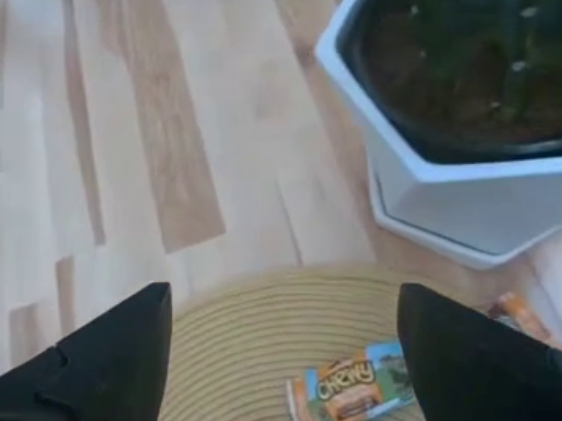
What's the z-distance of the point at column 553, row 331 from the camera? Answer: Somewhere near 28.0 centimeters.
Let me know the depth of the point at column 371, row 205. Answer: Around 31.0 centimeters.
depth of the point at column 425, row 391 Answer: 9.5 centimeters.
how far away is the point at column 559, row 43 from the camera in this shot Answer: Maybe 19.2 centimeters.
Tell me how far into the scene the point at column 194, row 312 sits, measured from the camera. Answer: I'd say 32.5 centimeters.
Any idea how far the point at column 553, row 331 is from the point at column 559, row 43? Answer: I'd say 15.8 centimeters.
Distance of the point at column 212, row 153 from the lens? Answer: Roughly 37.3 centimeters.
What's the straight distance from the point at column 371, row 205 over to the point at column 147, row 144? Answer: 18.3 centimeters
